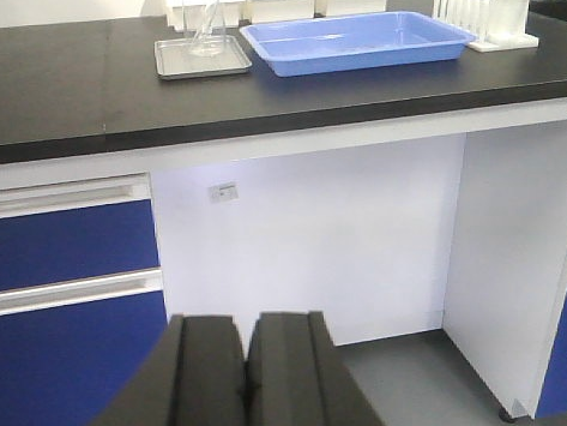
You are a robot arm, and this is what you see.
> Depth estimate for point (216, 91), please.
The depth is 0.822 m.
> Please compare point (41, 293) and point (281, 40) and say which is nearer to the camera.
Looks like point (41, 293).
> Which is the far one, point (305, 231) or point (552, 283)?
Point (305, 231) is more distant.
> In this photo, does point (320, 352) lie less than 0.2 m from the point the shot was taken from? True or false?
True.
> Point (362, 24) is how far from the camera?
Estimated at 1.081 m.
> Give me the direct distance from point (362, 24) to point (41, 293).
About 0.718 m.
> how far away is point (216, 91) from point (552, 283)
Just about 0.676 m.
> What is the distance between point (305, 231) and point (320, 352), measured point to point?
Straight line: 1.163 m.
